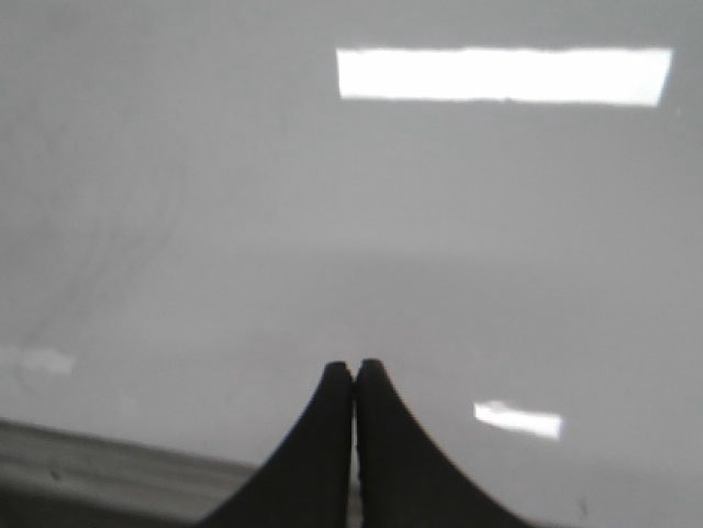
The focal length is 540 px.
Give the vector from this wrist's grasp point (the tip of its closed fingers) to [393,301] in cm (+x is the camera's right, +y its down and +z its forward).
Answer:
(1.2, -1.5, 6.3)

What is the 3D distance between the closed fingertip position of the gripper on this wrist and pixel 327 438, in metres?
0.036

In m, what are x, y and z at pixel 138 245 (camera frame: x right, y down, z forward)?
(-0.078, -0.002, 0.195)

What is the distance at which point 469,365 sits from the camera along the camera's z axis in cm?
17.3

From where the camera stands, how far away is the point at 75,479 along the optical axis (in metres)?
0.178

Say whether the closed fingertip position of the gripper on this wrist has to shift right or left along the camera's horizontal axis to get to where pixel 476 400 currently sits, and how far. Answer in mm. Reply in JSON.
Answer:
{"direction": "right", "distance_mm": 38}

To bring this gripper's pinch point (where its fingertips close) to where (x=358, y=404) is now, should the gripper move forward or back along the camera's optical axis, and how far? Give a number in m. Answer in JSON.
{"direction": "back", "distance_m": 0.025}

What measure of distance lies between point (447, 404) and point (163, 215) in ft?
0.392

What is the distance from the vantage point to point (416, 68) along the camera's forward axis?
0.191m

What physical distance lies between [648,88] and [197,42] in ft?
0.526

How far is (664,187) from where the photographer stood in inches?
6.84

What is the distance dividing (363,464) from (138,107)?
173 millimetres

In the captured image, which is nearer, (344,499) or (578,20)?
(344,499)

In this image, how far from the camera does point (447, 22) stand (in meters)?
0.192

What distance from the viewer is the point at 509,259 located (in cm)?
17.7

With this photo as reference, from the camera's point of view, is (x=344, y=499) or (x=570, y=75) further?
(x=570, y=75)

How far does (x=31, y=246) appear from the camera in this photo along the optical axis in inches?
7.90

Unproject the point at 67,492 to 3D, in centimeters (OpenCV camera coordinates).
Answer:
(-9.6, 8.0, 18.0)

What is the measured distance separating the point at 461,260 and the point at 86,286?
0.439 ft

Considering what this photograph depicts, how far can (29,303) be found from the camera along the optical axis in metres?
0.197

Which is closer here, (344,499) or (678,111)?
(344,499)

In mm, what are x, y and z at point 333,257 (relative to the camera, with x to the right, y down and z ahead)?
(-8, 2, 185)

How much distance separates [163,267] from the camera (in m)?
0.193

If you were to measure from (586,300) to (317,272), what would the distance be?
0.287ft

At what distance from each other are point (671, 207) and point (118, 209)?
18.9 cm
